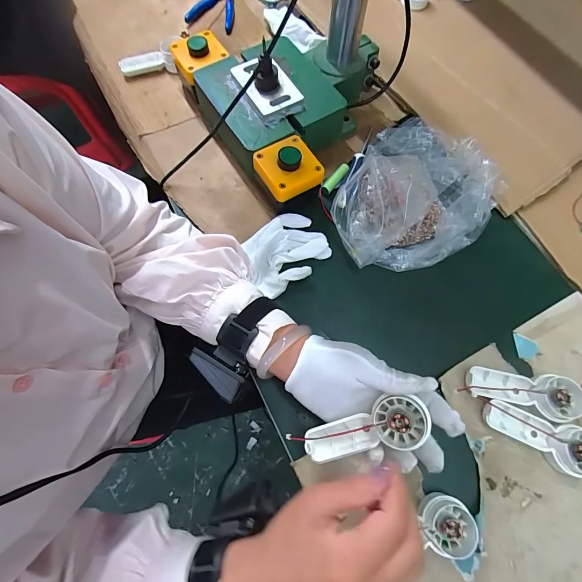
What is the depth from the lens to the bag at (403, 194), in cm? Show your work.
Opposite edges: (331, 206), (495, 205)
True size across the view ~ 20.7 cm
Size in the image = sqrt((495 - 331)**2 + (206 - 205)**2) = 164 px
Focal length ~ 320 px
Distance = focal length * true size / size in the image = 320 * 20.7 / 164 = 40.4 cm
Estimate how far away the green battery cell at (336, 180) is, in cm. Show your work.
Opposite edges: (321, 191), (348, 165)
True size across the view ~ 5.2 cm
Size in the image = sqrt((348 - 321)**2 + (191 - 165)**2) = 37 px
Distance = focal length * true size / size in the image = 320 * 5.2 / 37 = 45.0 cm
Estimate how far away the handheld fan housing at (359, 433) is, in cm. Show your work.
Opposite edges: (286, 438), (431, 419)
True size across the view ~ 13.0 cm
Size in the image = sqrt((431 - 286)**2 + (438 - 419)**2) = 146 px
Distance = focal length * true size / size in the image = 320 * 13.0 / 146 = 28.5 cm
